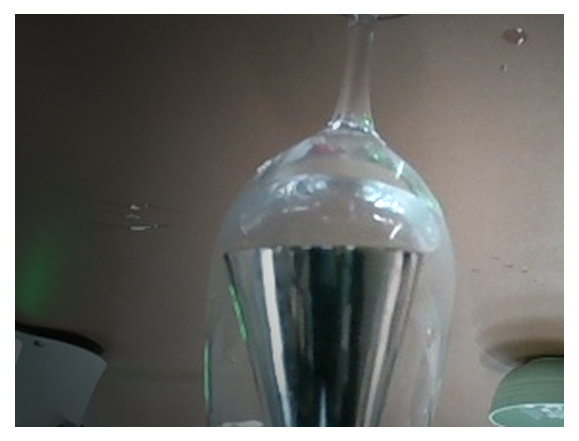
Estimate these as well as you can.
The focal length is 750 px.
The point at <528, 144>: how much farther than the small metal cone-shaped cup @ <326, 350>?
The offset in depth of the point at <528, 144> relative to the small metal cone-shaped cup @ <326, 350> is 26.3 cm.
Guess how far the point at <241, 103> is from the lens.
Along the camera's viewing axis, the point at <241, 103> is 40.7 cm out.
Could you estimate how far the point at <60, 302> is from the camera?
Along the camera's viewing axis, the point at <60, 302> is 74.0 cm out.
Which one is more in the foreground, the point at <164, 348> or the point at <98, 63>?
Of the point at <164, 348> and the point at <98, 63>, the camera is closer to the point at <98, 63>.
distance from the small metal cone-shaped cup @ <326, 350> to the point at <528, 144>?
The segment joining the small metal cone-shaped cup @ <326, 350> and the point at <528, 144> has a length of 29.8 cm.
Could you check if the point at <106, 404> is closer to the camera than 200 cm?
Yes
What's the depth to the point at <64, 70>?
Looking through the camera, the point at <64, 70> is about 40.2 cm away.
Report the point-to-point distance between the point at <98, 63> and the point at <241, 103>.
The actual distance between the point at <98, 63> and the point at <241, 103> is close to 7.4 cm.
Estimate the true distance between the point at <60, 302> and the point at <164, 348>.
The real-world distance between the point at <60, 302> and the point at <164, 348> is approximately 14.9 cm.
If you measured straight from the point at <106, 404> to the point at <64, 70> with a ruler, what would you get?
The 3D distance between the point at <106, 404> and the point at <64, 70> comes to 85.1 cm.
